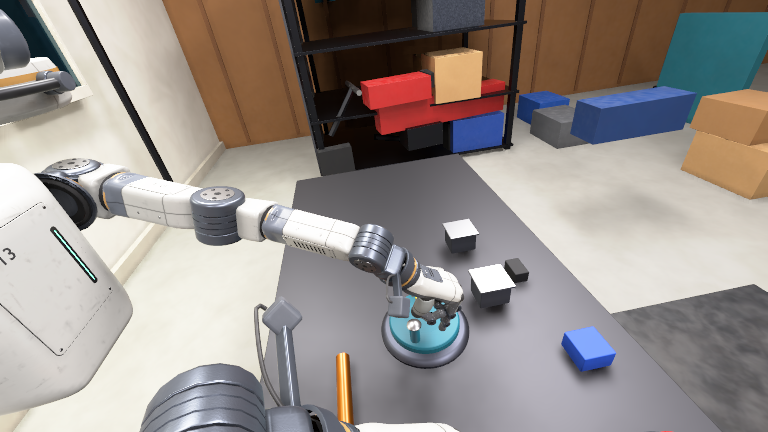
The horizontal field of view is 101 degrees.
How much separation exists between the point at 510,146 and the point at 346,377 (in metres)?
3.460

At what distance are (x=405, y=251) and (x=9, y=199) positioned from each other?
538 mm

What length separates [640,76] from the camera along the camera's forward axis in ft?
16.622

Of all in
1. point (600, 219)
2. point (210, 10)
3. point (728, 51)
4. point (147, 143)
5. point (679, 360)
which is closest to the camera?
point (679, 360)

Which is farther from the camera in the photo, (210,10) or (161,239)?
(210,10)

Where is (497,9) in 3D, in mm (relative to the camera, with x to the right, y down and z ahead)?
(1510, -2747, 4275)

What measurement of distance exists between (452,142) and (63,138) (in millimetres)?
3151

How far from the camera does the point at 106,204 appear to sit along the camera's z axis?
533 millimetres

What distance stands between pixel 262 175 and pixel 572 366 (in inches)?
144.51

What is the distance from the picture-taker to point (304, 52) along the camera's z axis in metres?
2.757

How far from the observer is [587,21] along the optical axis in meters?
4.513

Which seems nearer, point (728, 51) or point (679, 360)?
point (679, 360)

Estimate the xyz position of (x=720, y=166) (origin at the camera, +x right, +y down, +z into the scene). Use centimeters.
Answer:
(260.2, -38.3, 248.5)

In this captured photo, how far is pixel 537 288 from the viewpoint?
2.494 feet

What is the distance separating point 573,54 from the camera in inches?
186.31

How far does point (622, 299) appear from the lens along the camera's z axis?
174.3cm

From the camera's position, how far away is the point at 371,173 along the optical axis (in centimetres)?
139.7

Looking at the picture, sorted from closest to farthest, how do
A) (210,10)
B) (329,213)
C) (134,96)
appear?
(329,213) < (134,96) < (210,10)

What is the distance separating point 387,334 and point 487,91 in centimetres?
316.3

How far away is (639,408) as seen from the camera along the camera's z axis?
0.527 m

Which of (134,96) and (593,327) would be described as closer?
(593,327)

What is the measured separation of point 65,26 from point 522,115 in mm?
4559

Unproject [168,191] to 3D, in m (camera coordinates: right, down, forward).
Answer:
(-0.349, -0.040, 0.521)
